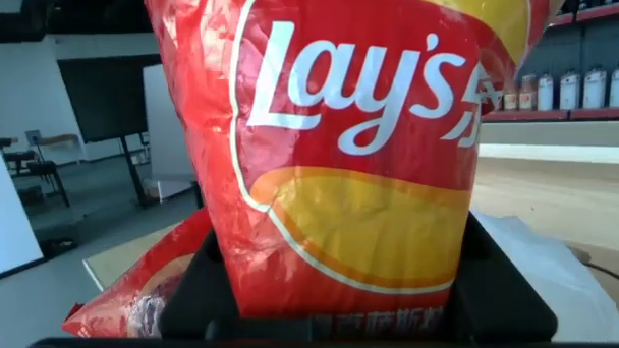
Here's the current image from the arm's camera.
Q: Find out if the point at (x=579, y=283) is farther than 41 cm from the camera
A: No
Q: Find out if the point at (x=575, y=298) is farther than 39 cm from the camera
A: No
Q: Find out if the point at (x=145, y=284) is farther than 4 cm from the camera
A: Yes
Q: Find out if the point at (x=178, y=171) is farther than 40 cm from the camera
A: Yes
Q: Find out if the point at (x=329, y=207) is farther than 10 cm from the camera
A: No
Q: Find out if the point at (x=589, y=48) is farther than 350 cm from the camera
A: No
